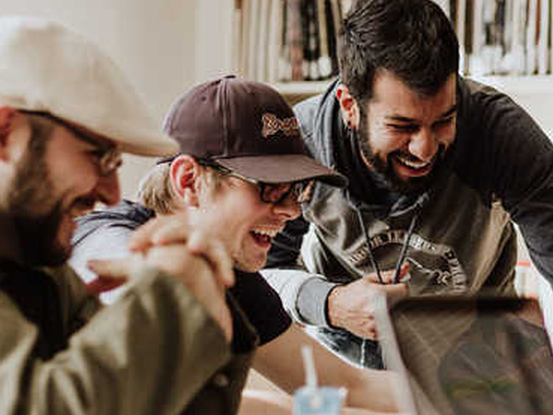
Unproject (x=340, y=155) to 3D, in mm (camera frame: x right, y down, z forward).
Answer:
(128, -104, 2136)

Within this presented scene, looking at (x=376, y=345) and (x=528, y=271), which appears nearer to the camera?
(x=376, y=345)

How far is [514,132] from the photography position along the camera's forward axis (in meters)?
2.06

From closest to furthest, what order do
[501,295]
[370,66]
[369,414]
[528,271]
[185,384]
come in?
[185,384] < [501,295] < [369,414] < [370,66] < [528,271]

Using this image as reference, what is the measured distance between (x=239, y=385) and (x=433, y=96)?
86 centimetres

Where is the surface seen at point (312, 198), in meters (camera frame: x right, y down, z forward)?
(0.07, -0.02, 2.23)

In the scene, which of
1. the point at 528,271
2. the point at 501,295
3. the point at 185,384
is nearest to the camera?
the point at 185,384

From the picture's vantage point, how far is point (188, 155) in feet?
5.57

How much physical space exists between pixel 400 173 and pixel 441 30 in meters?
0.28

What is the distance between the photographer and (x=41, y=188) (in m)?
1.06

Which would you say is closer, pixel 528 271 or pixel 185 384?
pixel 185 384

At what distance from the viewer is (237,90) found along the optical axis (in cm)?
172

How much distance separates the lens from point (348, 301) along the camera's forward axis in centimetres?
191

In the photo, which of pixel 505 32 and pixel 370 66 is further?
pixel 505 32

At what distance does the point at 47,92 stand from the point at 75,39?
8cm

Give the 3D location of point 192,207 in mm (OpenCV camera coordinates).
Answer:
(-134, 0, 1728)

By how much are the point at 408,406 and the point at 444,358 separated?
0.14m

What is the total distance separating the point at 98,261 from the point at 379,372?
2.60 feet

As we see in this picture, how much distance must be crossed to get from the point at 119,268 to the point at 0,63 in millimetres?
232

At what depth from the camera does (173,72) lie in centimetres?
328

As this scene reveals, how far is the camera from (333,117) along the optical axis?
85.0 inches

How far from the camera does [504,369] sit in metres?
1.23

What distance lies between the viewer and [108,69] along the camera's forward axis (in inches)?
42.1
